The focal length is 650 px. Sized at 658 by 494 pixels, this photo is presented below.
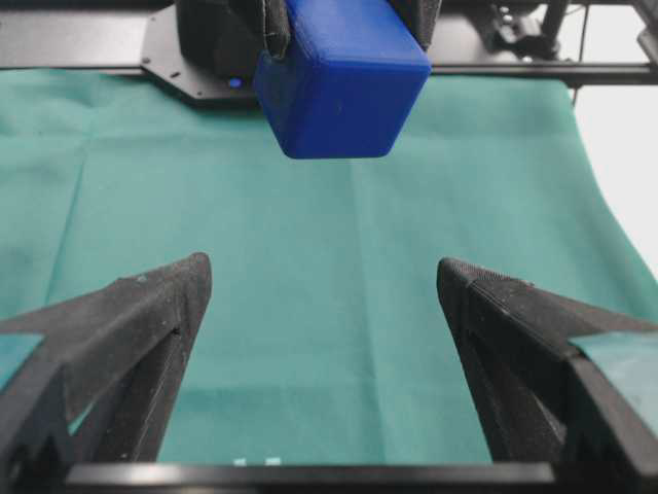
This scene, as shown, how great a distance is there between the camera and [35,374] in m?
0.089

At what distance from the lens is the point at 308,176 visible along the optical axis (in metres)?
0.585

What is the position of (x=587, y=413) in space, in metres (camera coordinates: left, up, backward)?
(-0.038, -0.024, -0.093)

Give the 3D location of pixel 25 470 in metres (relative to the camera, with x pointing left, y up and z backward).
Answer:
(0.038, -0.029, -0.084)

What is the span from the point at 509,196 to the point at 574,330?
49.8 centimetres

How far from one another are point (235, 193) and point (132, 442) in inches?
17.81

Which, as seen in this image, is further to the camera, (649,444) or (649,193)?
(649,193)

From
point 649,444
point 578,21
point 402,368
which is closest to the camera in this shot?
point 649,444

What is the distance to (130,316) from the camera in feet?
0.362

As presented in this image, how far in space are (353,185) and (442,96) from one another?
15.8 cm

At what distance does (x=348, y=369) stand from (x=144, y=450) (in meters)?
0.353

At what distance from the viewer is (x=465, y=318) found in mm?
145

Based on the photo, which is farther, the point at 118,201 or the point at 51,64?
the point at 51,64

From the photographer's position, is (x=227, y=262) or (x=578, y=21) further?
(x=578, y=21)

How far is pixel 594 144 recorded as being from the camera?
24.92 inches

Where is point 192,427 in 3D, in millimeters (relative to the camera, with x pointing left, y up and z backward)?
(83, -123, -434)

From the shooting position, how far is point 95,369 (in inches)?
3.73

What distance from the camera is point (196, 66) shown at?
2.109ft

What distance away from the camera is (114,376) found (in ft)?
0.337

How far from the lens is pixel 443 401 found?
17.96 inches

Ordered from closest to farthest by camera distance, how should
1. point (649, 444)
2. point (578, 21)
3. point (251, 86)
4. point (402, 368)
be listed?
point (649, 444), point (402, 368), point (251, 86), point (578, 21)

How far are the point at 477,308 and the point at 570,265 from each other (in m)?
0.435

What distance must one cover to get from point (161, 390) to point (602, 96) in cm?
66.9
